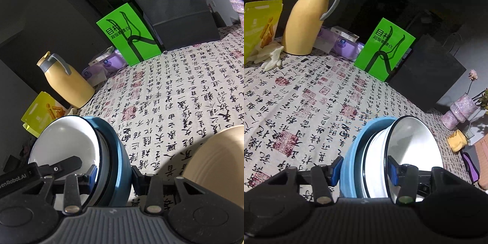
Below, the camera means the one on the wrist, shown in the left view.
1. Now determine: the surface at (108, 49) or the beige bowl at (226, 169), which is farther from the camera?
surface at (108, 49)
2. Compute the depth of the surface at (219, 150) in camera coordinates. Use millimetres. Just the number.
174
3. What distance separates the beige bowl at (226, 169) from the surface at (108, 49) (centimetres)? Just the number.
71.2
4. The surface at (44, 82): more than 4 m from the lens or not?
no
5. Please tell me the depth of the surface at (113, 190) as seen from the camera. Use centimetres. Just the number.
10.4
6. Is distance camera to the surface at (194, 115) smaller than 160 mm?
no
